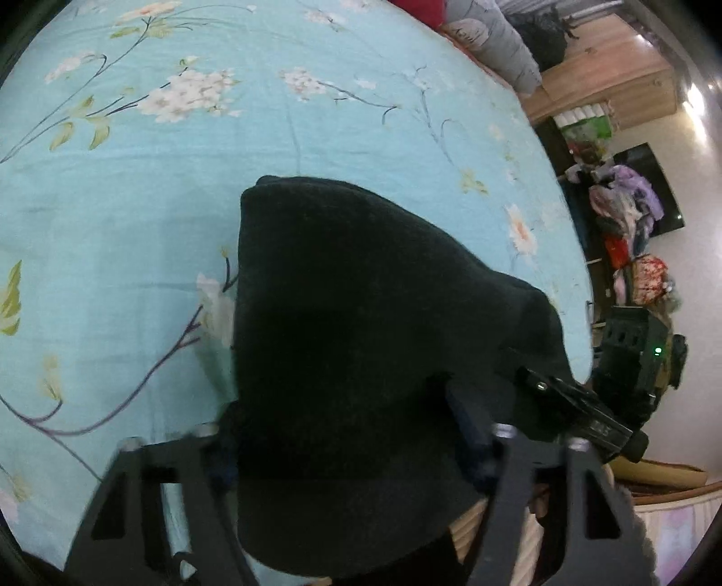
The Euclidean distance from the black fleece pants at x=361, y=325 to the turquoise flowered bedsheet at x=158, y=180 measures 12.6 cm.
The estimated depth of the point at x=181, y=298 from the camera is 10.4 cm.
Seen from the camera, of the point at x=194, y=508 and the turquoise flowered bedsheet at x=158, y=180 the further one is the turquoise flowered bedsheet at x=158, y=180.
The black fleece pants at x=361, y=325 lies at roughly 10.7 cm from the camera.
The direct distance between the point at x=194, y=508 and the point at x=411, y=255 works out to 12.1 cm.
Out of the point at x=247, y=108 and the point at x=490, y=129, the one further from the camera is the point at x=490, y=129.
Of the two, the point at x=386, y=141 and the point at x=411, y=255, the farther is the point at x=386, y=141.
